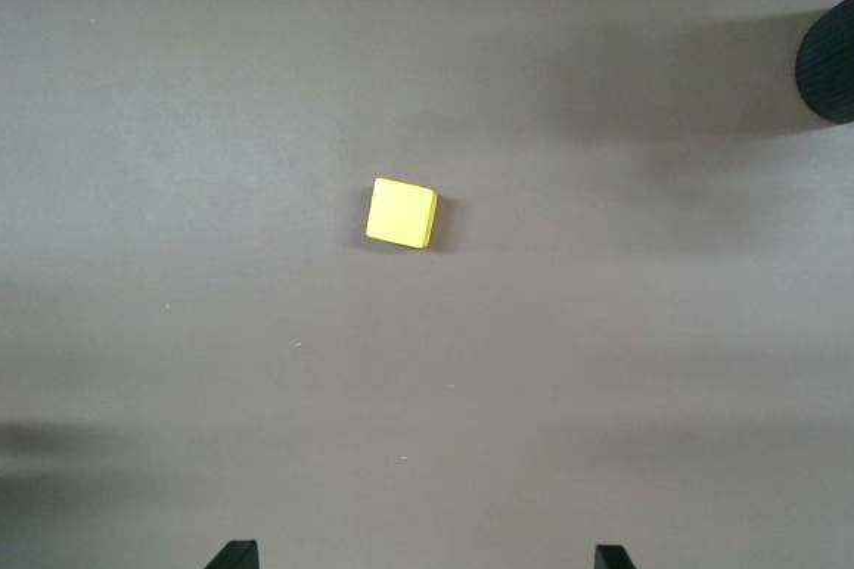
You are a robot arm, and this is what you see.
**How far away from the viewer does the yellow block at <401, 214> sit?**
About 48.1 cm from the camera.

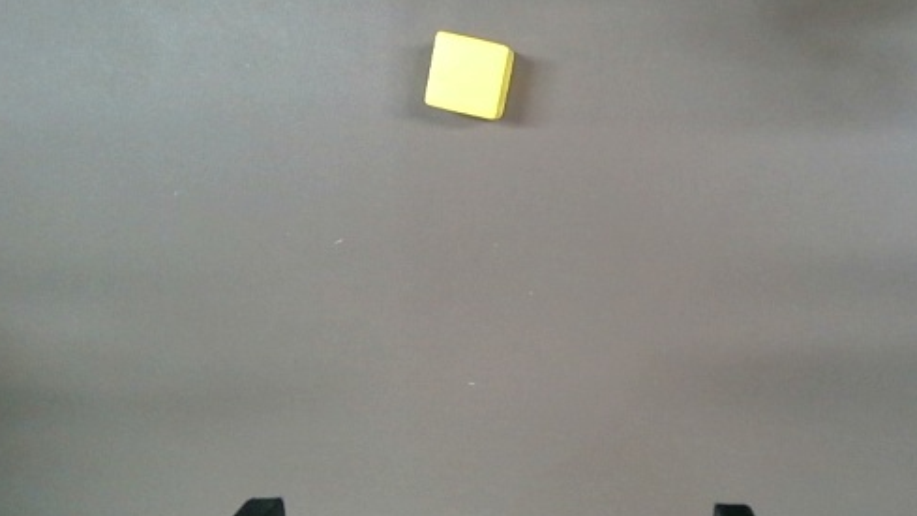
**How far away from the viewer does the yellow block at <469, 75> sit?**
About 48.8 cm from the camera.

